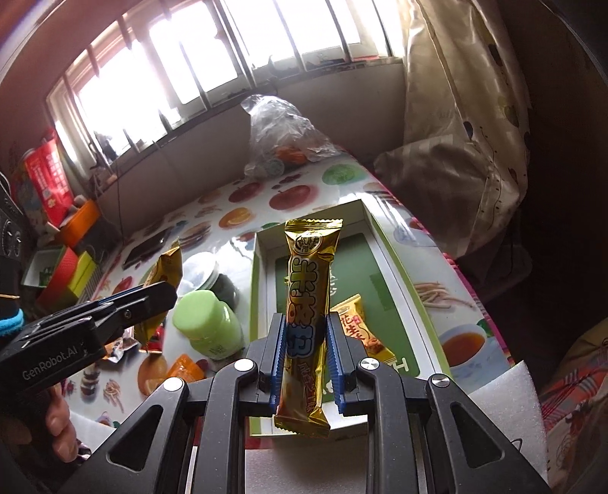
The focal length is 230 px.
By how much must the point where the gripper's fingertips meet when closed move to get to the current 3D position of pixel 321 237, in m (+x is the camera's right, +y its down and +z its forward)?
(0.009, -0.049, 0.003)

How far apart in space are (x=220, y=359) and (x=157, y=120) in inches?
27.20

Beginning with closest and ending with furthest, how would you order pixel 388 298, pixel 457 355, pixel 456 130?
pixel 457 355 < pixel 388 298 < pixel 456 130

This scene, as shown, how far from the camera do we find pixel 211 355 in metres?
0.214

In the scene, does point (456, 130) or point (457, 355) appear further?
point (456, 130)

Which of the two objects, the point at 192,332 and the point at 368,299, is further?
the point at 368,299

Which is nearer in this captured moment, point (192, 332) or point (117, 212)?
point (192, 332)

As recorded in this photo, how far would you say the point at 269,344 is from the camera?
3.70 inches

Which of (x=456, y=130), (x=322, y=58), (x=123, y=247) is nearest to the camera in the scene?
(x=456, y=130)

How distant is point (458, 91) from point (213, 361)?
65.9cm

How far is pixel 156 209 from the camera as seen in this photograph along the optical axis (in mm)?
646

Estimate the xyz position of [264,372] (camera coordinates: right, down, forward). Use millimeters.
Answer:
(-14, 41, 77)

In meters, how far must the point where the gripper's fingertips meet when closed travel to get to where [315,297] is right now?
0.018

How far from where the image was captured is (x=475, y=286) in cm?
52.4

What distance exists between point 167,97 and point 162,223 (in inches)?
16.12

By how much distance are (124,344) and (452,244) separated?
69.8 cm

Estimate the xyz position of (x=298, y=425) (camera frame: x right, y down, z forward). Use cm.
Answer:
(-0.2, 8.5, 9.9)

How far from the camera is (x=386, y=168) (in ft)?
1.957

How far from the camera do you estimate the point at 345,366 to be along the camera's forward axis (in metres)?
0.079

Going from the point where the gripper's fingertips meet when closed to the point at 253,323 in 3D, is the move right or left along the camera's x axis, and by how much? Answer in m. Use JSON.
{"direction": "left", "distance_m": 0.048}

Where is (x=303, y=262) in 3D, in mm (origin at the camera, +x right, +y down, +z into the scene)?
(0, 2, 128)

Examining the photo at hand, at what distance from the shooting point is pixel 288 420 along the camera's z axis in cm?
9.8

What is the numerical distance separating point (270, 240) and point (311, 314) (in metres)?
0.207

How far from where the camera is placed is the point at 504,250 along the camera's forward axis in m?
0.463

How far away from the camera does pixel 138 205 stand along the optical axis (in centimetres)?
62.3

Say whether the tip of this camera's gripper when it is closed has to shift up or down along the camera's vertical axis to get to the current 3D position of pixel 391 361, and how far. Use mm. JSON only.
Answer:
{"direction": "down", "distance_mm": 43}

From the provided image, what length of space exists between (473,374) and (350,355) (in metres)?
0.139
